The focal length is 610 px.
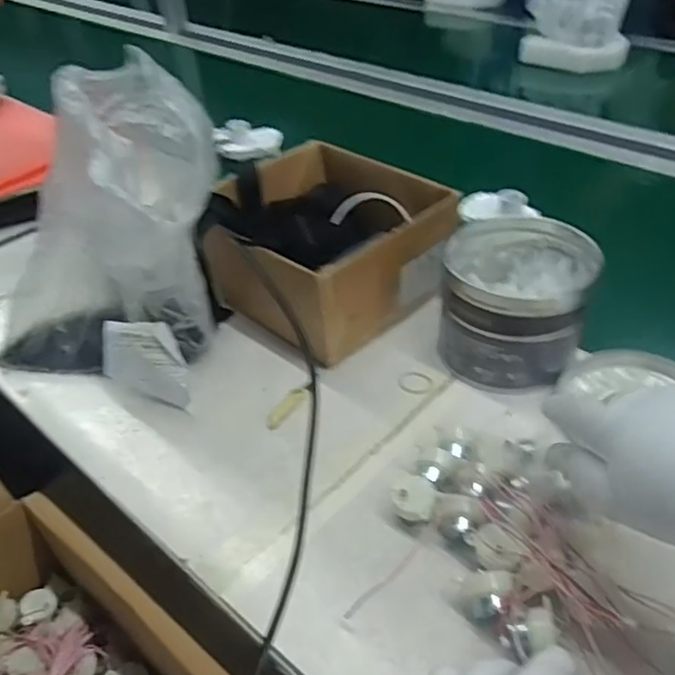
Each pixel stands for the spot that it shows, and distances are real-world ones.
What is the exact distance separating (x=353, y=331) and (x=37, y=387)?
0.996 ft

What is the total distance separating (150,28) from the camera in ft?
4.91

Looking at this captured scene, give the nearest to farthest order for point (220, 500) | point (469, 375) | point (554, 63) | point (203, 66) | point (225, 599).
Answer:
point (225, 599)
point (220, 500)
point (469, 375)
point (554, 63)
point (203, 66)

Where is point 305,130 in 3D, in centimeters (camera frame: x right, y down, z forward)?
(-6.9, -44.1, 140.0)

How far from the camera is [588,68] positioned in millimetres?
1135

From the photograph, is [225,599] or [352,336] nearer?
[225,599]

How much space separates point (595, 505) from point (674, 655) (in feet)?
0.38

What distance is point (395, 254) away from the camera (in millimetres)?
556

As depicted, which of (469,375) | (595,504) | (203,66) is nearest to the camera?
(595,504)

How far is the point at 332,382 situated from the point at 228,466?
12.5 cm

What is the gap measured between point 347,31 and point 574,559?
1612 millimetres

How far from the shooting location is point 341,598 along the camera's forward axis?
1.256 feet

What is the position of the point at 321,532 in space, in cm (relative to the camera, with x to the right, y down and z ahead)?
(-1.2, 14.5, 42.9)

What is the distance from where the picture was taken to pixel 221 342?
1.913 ft

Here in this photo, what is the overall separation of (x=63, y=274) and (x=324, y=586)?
38.9 cm

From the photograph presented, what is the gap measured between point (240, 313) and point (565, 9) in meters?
0.87

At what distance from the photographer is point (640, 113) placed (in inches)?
70.19

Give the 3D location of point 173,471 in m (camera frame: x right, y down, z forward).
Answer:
(-0.133, 0.112, 0.486)

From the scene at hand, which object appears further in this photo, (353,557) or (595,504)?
(353,557)

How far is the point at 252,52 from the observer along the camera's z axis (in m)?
1.40

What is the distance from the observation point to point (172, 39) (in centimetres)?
148.7

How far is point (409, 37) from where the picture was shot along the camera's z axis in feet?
5.30

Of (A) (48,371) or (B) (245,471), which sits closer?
(B) (245,471)
